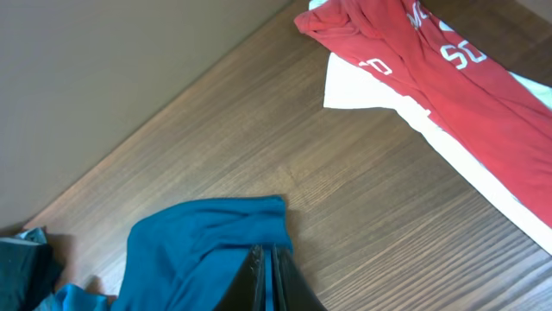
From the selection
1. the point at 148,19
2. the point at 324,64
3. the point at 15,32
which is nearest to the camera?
the point at 15,32

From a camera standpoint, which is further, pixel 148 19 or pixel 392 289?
pixel 148 19

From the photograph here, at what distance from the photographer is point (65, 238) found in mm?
645

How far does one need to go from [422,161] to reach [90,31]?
0.563 meters

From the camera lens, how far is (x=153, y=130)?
0.645 metres

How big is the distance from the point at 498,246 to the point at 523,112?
206 millimetres

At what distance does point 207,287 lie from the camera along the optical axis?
49.3cm

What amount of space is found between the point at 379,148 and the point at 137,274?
0.511m

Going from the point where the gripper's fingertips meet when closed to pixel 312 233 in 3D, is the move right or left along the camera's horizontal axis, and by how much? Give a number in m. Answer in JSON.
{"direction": "right", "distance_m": 0.068}

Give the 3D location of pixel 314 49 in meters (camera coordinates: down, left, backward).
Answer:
(-0.214, -0.084, -0.570)

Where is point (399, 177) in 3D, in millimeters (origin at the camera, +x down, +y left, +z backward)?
(38, -209, -462)

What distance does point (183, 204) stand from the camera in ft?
1.849

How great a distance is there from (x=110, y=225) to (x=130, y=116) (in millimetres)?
246

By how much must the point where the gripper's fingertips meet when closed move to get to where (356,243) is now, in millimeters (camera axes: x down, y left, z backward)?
(110, -136, -362)

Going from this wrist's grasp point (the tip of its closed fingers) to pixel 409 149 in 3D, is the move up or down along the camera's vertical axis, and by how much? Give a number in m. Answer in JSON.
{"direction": "up", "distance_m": 0.043}

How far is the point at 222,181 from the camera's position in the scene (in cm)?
55.8

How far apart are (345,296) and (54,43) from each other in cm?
58.8

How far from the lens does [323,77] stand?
54.9cm

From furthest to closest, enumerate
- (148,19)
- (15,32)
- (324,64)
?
(324,64) → (148,19) → (15,32)

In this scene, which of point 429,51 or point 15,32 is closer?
point 15,32

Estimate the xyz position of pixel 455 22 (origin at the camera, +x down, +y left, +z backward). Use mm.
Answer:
(-237, -328, -497)

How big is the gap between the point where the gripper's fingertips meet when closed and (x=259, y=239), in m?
0.405

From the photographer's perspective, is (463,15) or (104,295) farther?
(104,295)

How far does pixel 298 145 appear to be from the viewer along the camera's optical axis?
20.82 inches

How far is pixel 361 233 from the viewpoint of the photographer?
45.8 centimetres

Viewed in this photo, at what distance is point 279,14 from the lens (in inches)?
24.34

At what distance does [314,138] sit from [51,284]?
2.145 feet
